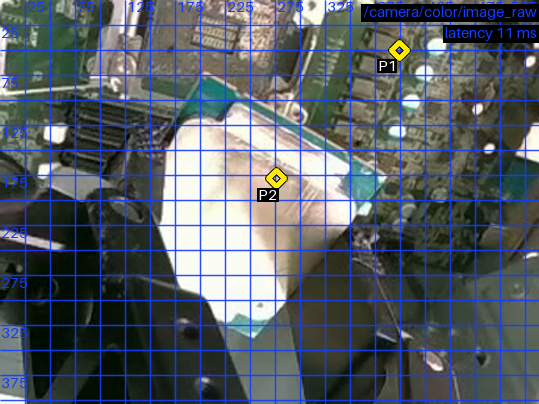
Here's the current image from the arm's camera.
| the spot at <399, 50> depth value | 31.6cm |
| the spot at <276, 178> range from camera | 14.3cm |
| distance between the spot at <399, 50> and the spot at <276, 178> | 19.2cm |
